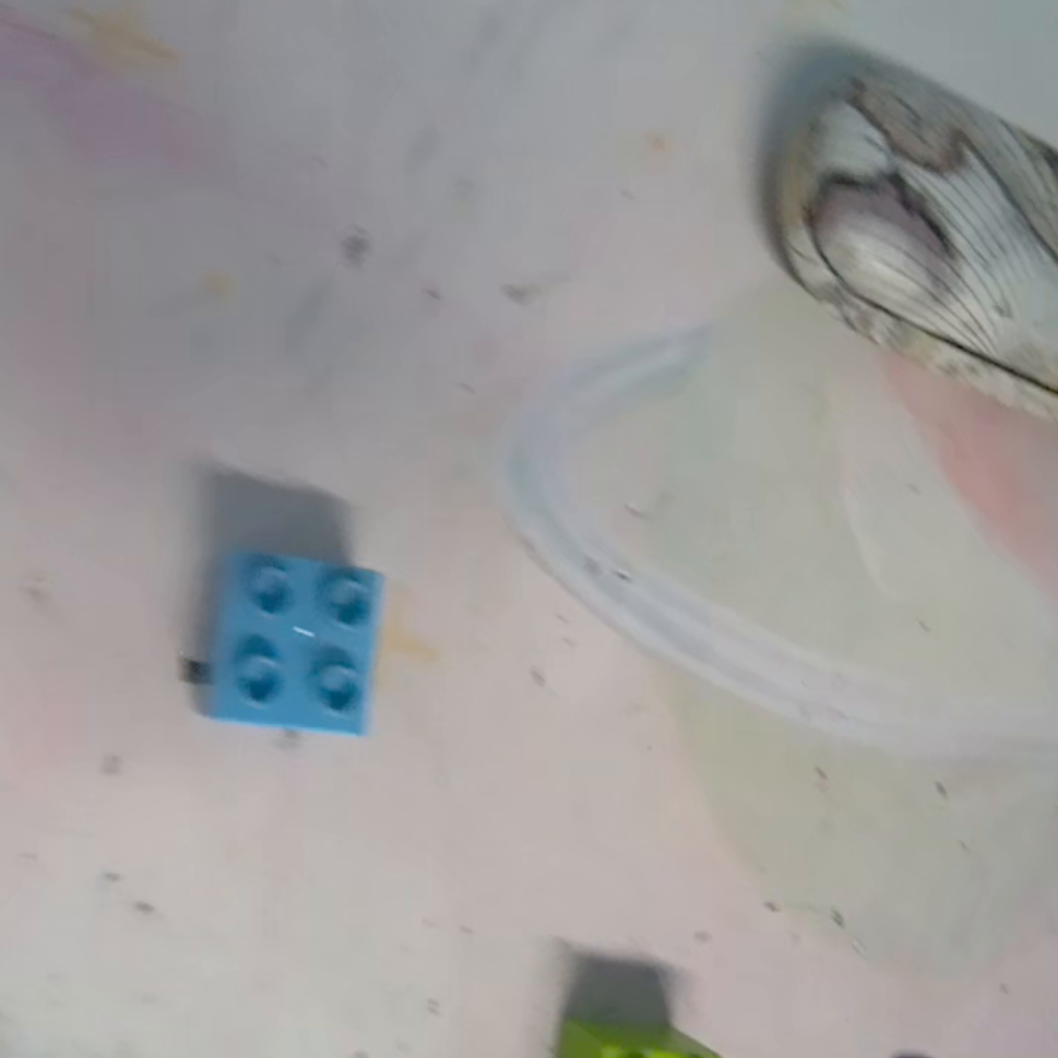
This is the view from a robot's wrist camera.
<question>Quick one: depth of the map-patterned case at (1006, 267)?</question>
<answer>25.7 centimeters.</answer>
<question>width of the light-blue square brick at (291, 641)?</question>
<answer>3.4 centimeters.</answer>
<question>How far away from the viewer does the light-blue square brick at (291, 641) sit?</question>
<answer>20.2 centimeters.</answer>
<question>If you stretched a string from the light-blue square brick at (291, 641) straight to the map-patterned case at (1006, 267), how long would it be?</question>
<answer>20.5 centimeters.</answer>
